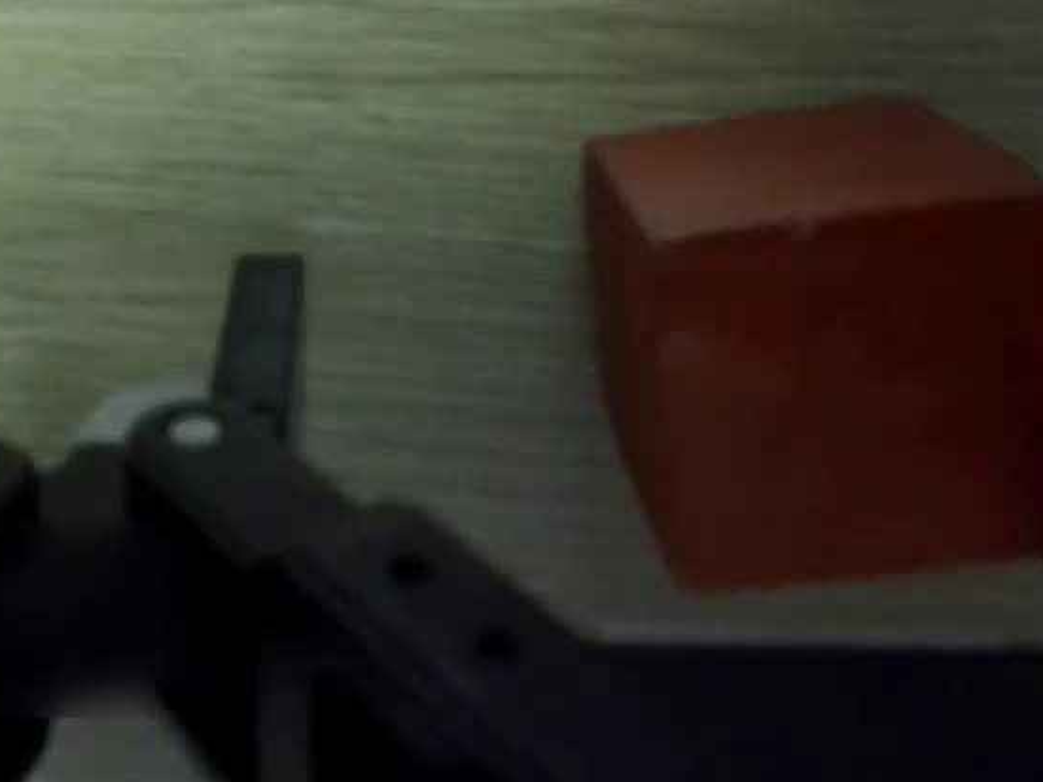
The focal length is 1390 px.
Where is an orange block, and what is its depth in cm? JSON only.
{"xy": [837, 387], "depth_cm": 13.8}
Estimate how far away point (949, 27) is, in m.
0.17
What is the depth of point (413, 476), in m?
0.19
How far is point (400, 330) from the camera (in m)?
0.18
